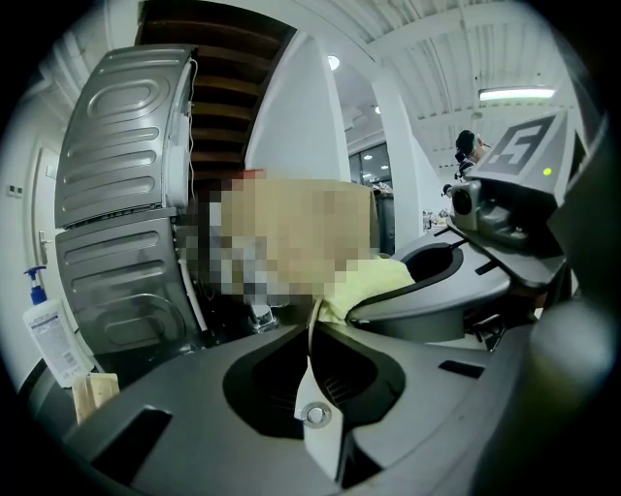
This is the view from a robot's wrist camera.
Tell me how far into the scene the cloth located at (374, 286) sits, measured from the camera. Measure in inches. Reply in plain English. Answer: From where the picture was taken, the cloth located at (374, 286) is about 3.5 inches away.
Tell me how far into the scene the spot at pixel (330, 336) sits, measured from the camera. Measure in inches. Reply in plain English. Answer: From where the picture was taken, the spot at pixel (330, 336) is about 3.1 inches away.
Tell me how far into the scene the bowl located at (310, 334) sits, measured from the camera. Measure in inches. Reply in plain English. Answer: From where the picture was taken, the bowl located at (310, 334) is about 3.7 inches away.
